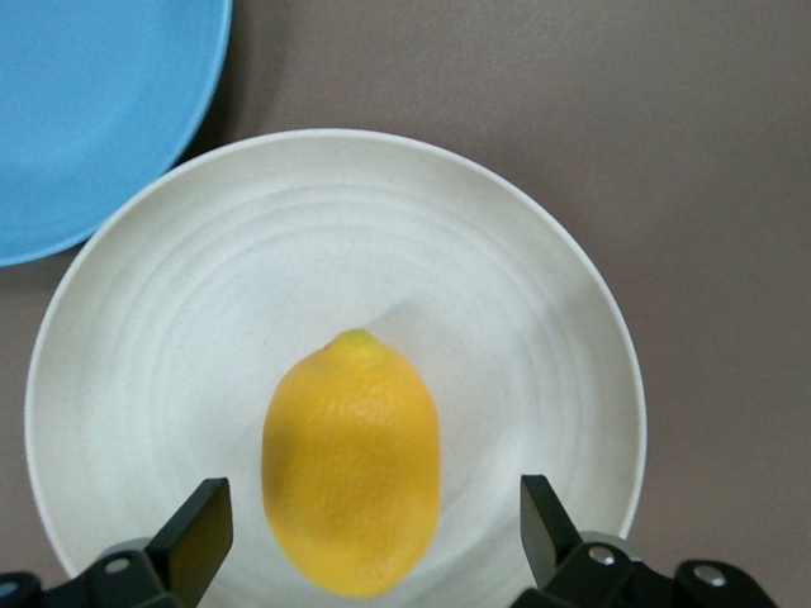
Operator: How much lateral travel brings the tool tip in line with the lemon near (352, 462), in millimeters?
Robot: 7 left
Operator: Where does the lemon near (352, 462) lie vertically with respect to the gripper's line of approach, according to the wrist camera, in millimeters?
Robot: 12 up
